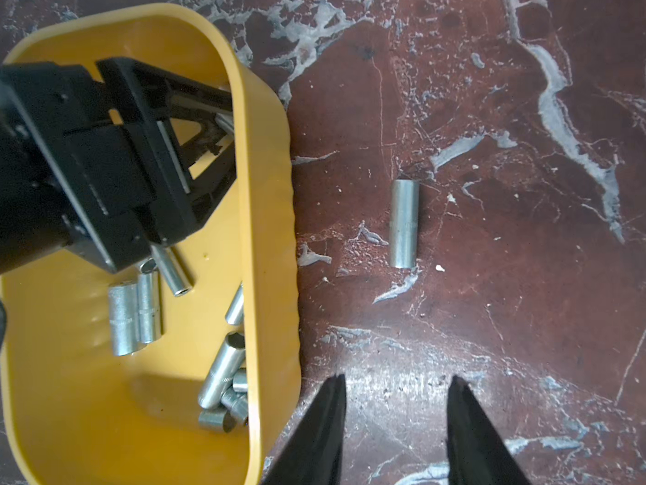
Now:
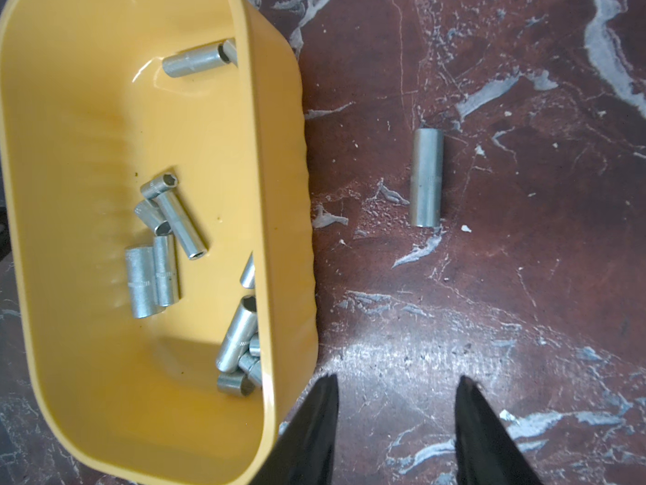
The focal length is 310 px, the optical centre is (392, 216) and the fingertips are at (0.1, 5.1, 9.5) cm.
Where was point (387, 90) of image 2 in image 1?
[368, 142]
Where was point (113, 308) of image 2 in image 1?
[92, 346]
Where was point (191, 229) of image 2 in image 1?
[177, 267]
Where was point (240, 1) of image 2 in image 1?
[237, 69]
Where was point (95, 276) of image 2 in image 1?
[75, 316]
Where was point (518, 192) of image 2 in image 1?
[485, 236]
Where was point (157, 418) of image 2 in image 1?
[134, 458]
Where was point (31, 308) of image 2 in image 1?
[9, 352]
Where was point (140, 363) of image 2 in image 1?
[117, 402]
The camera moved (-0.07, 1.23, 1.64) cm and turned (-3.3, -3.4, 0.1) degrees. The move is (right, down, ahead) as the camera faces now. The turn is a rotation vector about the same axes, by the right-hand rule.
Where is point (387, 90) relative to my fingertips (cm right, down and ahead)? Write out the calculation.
Same point in image 1: (368, 142)
Lens distortion: small, but non-square pixels can throw off triangulation
Depth ~ 17.9 cm
Right of the camera ~ -0.3 cm
Down from the camera ~ -6.7 cm
Offset = (right, down, depth) - fingertips = (-0.3, -6.7, 17.9) - (0.1, 5.1, 9.5) = (-0.4, -11.8, 8.4) cm
Is that point where the fingertips would close? no
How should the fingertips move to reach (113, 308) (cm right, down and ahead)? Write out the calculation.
Same point in image 1: (92, 346)
Lens distortion: small
Without the rotation = (92, 346) rotated by (3.3, 3.4, -0.1) degrees = (132, 320)
Parallax in x = 132 - 113 = 19 px
Pixels from centre = 132 - 392 = -260 px
Depth = (focal length * move right - pixels from centre * move ahead) / parallax = (310 * (-0.07) - (-260) * 1.64) / 19 = (-21.7 - (-426.4)) / 19 = 404.7 / 19 = 21.3 cm
Right of the camera ~ -19.2 cm
Down from the camera ~ 5.9 cm
Offset = (right, down, depth) - fingertips = (-19.2, 5.9, 21.3) - (0.1, 5.1, 9.5) = (-19.3, 0.8, 11.8) cm
Is that point where the fingertips would close? no
